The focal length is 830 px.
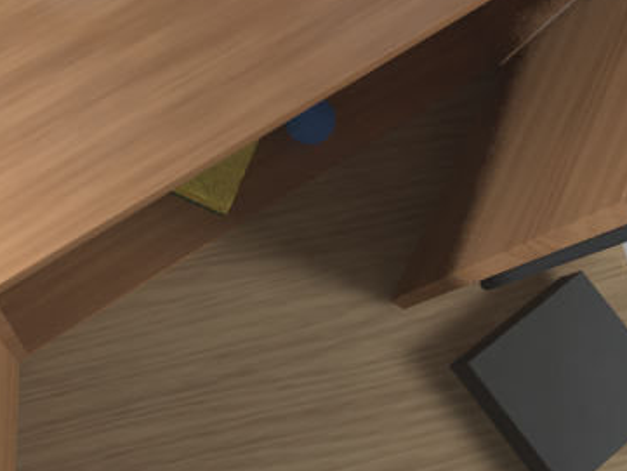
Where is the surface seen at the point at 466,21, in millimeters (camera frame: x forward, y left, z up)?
(768, -129, 188)

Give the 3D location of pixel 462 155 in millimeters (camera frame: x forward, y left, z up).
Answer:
(739, -122, 68)

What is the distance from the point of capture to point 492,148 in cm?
66.9

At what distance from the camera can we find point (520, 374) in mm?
686

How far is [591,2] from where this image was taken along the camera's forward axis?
64.1 cm

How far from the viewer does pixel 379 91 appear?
729 millimetres

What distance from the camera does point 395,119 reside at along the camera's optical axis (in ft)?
2.385

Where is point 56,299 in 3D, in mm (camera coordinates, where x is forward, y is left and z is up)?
(612, 197, -49)

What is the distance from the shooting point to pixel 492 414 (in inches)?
27.36

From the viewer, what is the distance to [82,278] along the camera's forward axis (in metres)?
0.621

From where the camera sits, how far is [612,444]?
0.693 m

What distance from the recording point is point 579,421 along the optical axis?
690 millimetres
